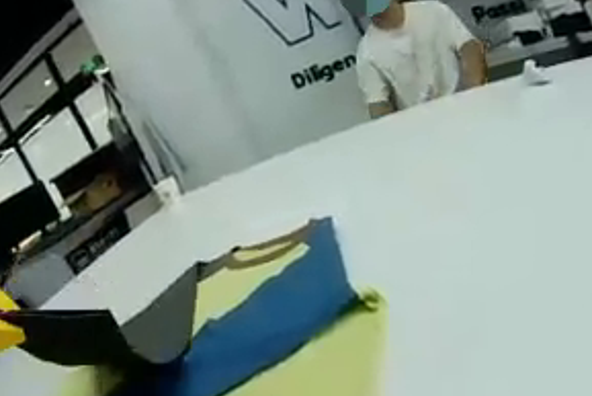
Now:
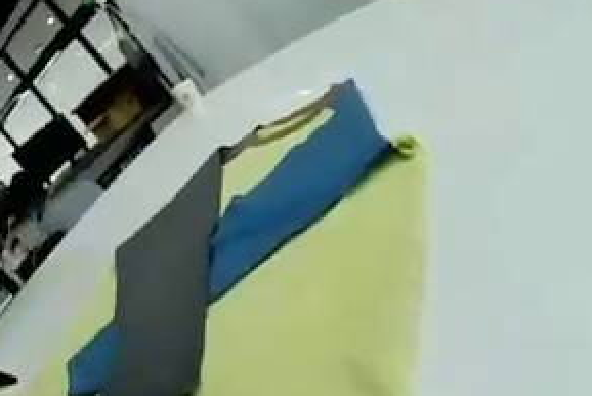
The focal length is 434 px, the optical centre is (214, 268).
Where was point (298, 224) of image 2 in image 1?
[267, 360]
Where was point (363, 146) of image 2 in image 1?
[332, 292]
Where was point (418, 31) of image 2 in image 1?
[399, 173]
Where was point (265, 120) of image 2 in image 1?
[243, 241]
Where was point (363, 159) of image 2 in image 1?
[331, 305]
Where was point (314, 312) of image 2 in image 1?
out of view
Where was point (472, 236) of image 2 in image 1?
[418, 394]
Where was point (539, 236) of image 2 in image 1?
out of view
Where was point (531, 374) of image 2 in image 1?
out of view
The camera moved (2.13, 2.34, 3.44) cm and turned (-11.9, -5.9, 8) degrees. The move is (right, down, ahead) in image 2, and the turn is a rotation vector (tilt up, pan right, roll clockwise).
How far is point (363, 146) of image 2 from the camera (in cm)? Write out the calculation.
In image 1: (332, 292)
Lens distortion: too large to triangulate
Depth ≈ 30.3 cm
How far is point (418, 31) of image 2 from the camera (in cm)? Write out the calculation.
In image 1: (399, 173)
Lens distortion: too large to triangulate
Depth ≈ 45.1 cm
